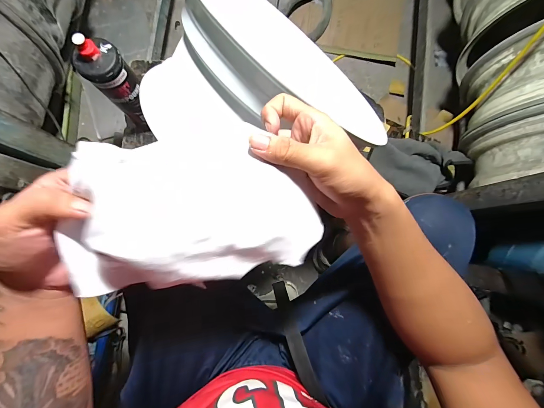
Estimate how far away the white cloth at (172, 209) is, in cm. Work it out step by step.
Opposite edges: (54, 237), (315, 206)
Actual span ≈ 22.6 cm
Span in the image = √((315 − 54)² + (237 − 206)²) = 263 px
Focal length ≈ 250 px
Distance = focal length × actual span / span in the image = 250 × 22.6 / 263 = 21.5 cm
